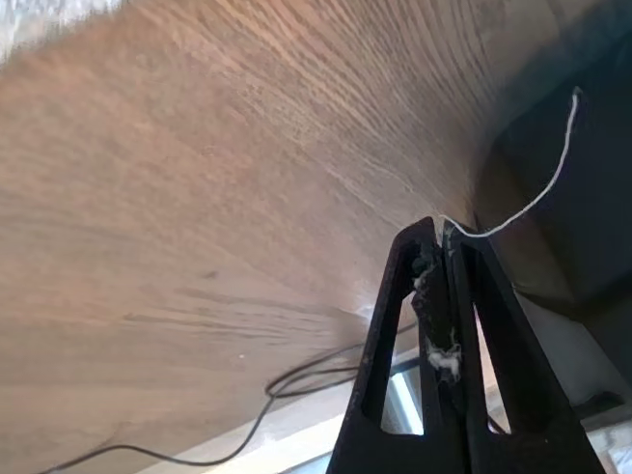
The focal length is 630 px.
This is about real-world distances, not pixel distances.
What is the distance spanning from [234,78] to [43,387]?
1.504 feet

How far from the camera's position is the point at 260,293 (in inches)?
24.87

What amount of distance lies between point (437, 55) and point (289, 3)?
11.1 cm

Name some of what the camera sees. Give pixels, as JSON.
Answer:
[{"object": "thin dark cable", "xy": [56, 468]}, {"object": "thin white thread", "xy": [546, 189]}]

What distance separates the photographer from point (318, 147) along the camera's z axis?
1.387ft

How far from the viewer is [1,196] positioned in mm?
360

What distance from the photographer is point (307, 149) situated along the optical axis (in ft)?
1.373

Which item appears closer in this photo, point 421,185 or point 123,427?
point 421,185

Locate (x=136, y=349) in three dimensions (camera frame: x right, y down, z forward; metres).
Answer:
(-0.179, 0.115, 0.653)

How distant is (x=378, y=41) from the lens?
34.7cm

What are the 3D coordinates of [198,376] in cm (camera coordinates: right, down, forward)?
(-14.8, 18.0, 81.9)

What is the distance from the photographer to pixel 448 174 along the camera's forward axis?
20.81 inches

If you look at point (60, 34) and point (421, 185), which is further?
point (421, 185)

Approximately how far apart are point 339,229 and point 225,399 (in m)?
0.534

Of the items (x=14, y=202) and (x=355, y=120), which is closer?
(x=14, y=202)

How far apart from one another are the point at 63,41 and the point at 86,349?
0.392 metres

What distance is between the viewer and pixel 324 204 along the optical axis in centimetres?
50.0

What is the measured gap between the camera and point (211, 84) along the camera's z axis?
1.098ft
